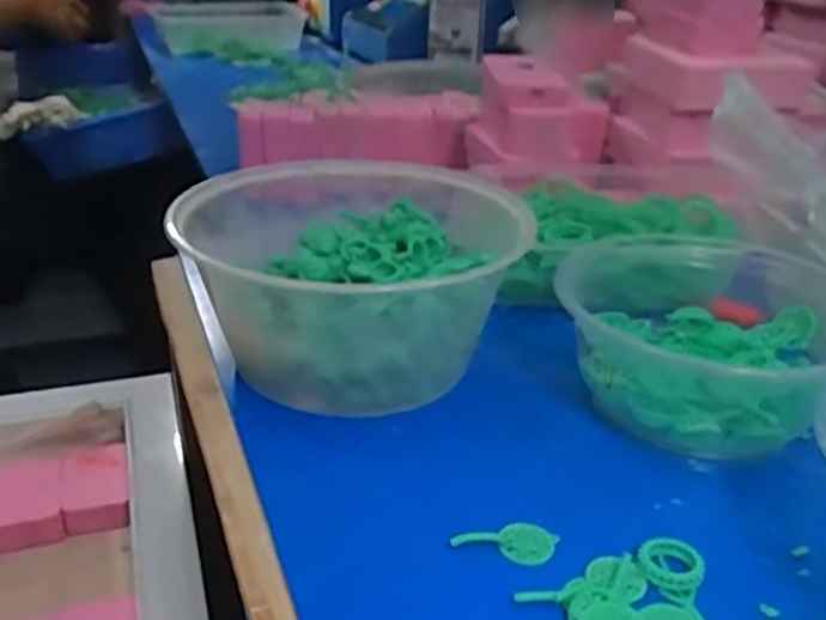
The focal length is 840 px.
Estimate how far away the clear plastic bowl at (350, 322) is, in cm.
41.2
